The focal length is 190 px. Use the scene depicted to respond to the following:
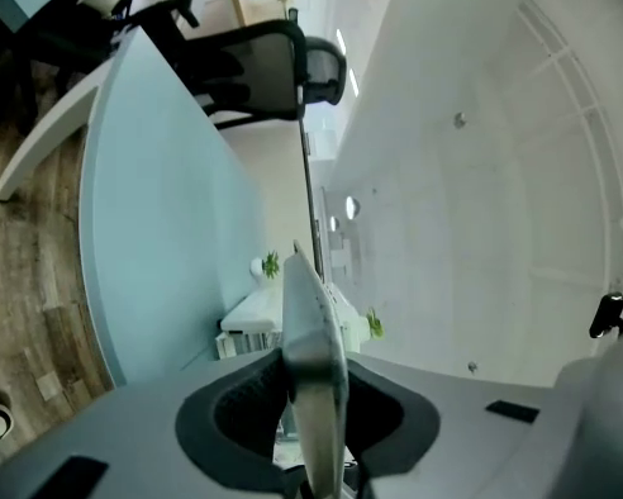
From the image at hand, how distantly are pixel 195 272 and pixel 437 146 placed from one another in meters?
3.924

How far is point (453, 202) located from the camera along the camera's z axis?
275.0 centimetres

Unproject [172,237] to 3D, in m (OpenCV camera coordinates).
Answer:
(-0.200, -0.019, 0.239)

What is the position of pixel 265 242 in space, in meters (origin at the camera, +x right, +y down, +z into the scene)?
(-0.220, -0.034, 0.897)

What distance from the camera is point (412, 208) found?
3762 millimetres

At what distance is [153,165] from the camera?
0.200m

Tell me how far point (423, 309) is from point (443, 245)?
59.18 inches

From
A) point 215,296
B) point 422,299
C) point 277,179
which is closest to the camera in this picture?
point 215,296

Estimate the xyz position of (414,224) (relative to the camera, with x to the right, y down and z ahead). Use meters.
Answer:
(2.162, -0.526, 3.761)

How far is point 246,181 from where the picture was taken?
67.5 centimetres

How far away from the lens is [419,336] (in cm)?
383.5

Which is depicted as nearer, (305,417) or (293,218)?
(305,417)

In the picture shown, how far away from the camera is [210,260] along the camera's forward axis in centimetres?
35.3

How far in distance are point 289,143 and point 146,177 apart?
0.879m

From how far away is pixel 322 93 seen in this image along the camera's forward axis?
0.604 m

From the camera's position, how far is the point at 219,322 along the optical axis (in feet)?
1.149

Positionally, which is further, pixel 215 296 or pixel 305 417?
pixel 215 296

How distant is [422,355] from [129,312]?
5095mm

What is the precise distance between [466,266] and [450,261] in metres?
0.354

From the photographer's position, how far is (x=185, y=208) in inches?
10.96

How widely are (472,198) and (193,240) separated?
3447 mm

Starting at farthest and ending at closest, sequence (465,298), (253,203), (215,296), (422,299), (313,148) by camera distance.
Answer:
(313,148)
(422,299)
(465,298)
(253,203)
(215,296)

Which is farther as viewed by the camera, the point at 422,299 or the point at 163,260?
the point at 422,299
